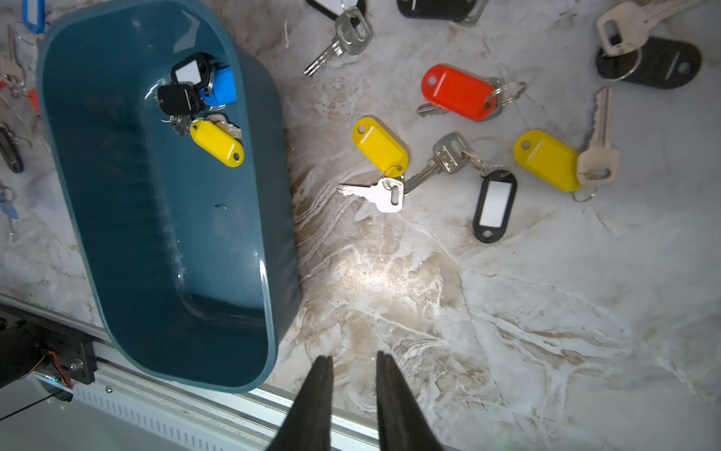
Relative to the gripper in the camera image, which side does the yellow tag at x=208, y=135 leave unoccupied, right or left? Answer in JSON. -> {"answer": "right"}
After the yellow tag at x=208, y=135 and the black tag at x=499, y=185 trade places, the yellow tag at x=208, y=135 ends up on which side of where it started in the image, left or right? Answer in JSON. -> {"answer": "right"}
A tool is carried from the blue tag at x=221, y=96 straight over to the yellow-tagged key at x=542, y=154. Does it head left or right in the picture? Answer in JSON. -> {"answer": "right"}
Would moving the gripper leftward in the image take it from the blue tag at x=221, y=96 toward the black tag at x=499, y=185? Answer in JSON. -> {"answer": "no"}
